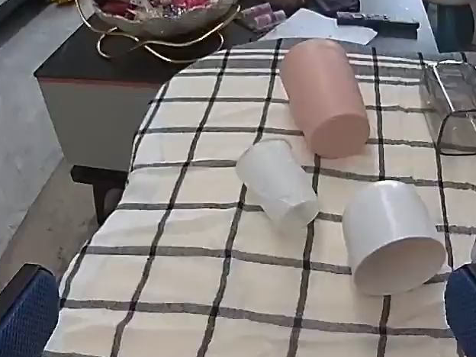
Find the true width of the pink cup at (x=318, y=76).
It measures about 2.6 in.

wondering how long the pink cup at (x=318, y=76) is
4.8 in.

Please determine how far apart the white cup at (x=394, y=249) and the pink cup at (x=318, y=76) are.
Just about 7.8 in.

